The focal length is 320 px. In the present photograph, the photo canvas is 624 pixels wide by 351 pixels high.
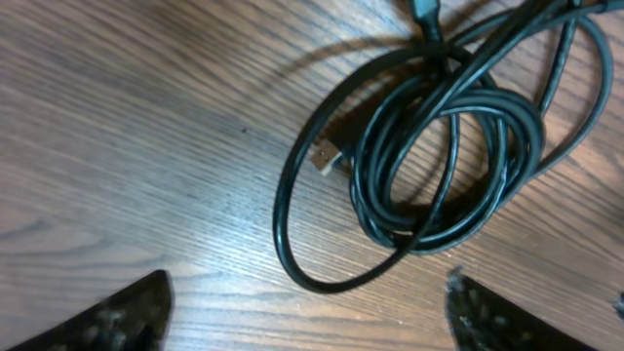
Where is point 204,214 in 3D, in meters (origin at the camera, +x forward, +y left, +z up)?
(0.167, 0.058, -0.021)

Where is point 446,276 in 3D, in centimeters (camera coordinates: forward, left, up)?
(20.8, -8.8, -6.6)

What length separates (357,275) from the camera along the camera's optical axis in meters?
0.199

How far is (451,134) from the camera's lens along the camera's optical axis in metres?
0.156

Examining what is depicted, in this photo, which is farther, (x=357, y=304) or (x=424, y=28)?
(x=357, y=304)

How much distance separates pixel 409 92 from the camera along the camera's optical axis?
0.456ft

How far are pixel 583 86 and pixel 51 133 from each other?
0.823 ft

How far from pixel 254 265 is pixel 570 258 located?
0.690 feet

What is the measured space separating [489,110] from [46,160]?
7.96 inches

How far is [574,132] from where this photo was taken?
165mm

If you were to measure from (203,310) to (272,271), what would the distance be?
0.179 ft

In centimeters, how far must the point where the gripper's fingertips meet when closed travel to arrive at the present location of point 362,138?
7.4

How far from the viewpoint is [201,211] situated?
166mm

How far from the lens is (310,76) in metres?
0.140

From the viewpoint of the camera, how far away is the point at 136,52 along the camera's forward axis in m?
0.128

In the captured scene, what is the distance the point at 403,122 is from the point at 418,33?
1.49 inches

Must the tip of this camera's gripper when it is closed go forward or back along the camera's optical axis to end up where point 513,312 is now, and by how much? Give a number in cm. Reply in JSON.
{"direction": "back", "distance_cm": 2.7}

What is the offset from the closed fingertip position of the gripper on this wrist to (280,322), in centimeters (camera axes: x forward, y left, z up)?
(11.8, 2.1, -6.5)

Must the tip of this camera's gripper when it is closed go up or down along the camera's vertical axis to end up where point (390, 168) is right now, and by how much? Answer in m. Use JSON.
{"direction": "up", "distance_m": 0.037}

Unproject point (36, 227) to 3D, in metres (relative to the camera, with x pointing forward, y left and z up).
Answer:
(0.162, 0.143, -0.027)

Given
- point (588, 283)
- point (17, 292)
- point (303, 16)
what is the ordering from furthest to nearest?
1. point (588, 283)
2. point (17, 292)
3. point (303, 16)

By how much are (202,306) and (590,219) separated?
0.250 m

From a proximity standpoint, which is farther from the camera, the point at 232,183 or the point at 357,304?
the point at 357,304

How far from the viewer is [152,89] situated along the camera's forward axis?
0.445 ft

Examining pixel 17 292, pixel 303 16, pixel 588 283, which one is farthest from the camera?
pixel 588 283

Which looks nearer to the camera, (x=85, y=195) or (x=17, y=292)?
(x=85, y=195)

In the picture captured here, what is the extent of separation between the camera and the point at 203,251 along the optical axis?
0.179 metres
